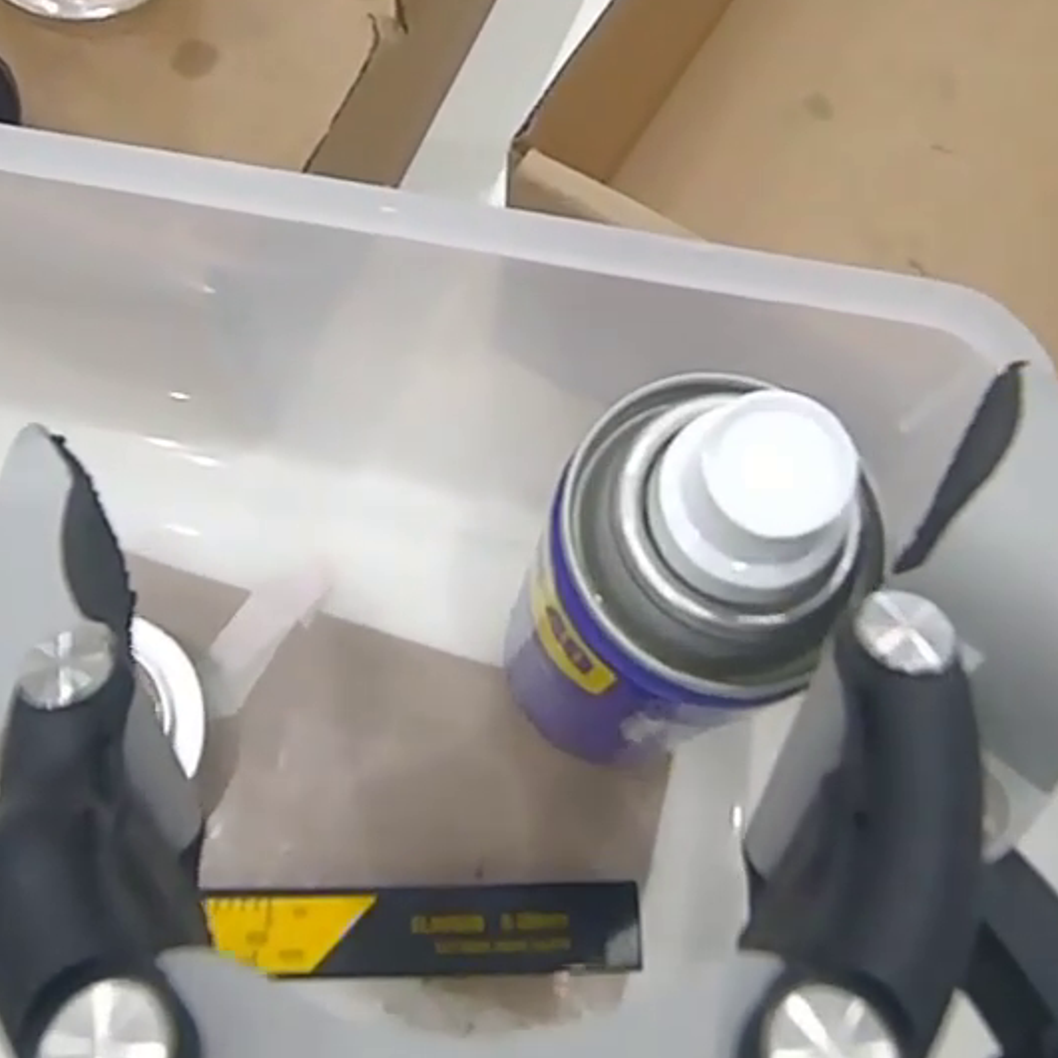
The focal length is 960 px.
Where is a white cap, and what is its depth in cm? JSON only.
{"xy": [760, 481], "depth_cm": 10.2}
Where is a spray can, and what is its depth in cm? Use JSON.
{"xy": [706, 546], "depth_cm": 11.0}
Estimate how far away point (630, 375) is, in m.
0.156
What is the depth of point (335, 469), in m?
0.220
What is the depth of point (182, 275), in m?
0.157
